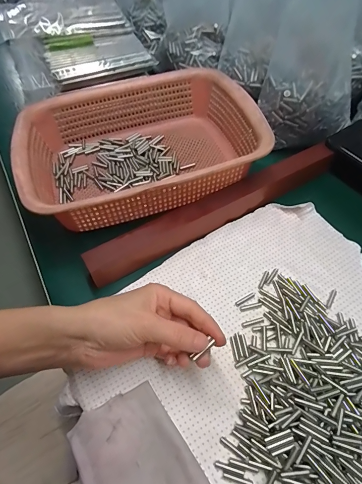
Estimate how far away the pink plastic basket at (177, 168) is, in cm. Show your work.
Endpoints: (13, 178), (263, 116)
Physical size ≈ 34.4 cm
Size in the image = √((263 − 13)² + (178 − 116)²) = 258 px
Focal length ≈ 310 px
Distance from the camera = focal length × physical size ÷ size in the image = 310 × 34.4 ÷ 258 = 41.3 cm
